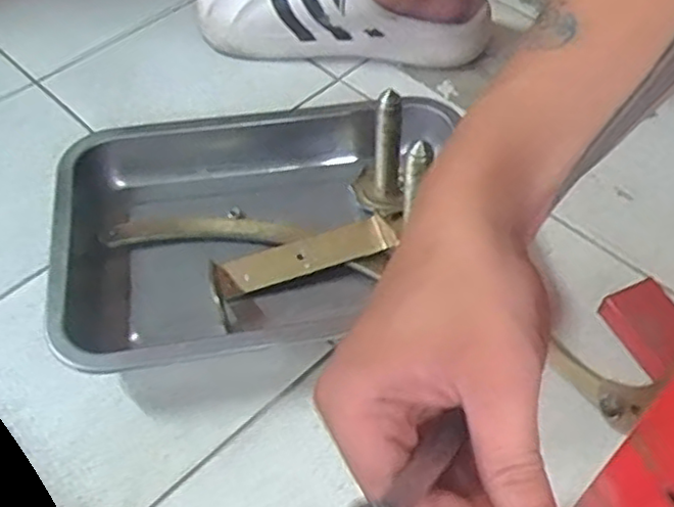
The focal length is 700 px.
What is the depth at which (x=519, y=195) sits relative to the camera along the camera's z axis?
0.247 m

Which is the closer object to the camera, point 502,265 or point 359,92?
point 502,265

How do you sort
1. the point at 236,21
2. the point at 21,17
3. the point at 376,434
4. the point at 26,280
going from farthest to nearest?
the point at 21,17 → the point at 236,21 → the point at 26,280 → the point at 376,434

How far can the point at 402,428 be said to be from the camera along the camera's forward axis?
225 millimetres

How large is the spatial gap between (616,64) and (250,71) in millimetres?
480

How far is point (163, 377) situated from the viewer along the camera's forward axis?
1.552 feet

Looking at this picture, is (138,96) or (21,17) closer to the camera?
(138,96)

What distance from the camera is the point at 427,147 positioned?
460 mm

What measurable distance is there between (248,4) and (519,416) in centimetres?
52.7

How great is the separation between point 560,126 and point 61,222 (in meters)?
0.374

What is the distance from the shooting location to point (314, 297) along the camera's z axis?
51.4 centimetres

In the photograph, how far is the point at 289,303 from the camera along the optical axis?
512 mm

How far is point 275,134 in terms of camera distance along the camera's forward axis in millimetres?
568

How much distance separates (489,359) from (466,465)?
1.77 inches

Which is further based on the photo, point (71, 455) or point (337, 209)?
point (337, 209)

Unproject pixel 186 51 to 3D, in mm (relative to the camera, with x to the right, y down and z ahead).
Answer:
(-152, -203, 700)

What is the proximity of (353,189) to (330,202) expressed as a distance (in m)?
0.028

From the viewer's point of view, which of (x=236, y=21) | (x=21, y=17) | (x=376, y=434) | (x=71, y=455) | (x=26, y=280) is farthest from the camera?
(x=21, y=17)

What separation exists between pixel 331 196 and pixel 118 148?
6.89 inches

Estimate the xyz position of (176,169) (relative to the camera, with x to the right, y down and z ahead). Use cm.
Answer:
(-13.1, -6.8, 56.6)

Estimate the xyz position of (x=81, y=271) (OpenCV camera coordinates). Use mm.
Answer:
(-194, 14, 529)

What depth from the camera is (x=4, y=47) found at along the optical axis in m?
0.713

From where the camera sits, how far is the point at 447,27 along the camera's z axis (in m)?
0.638
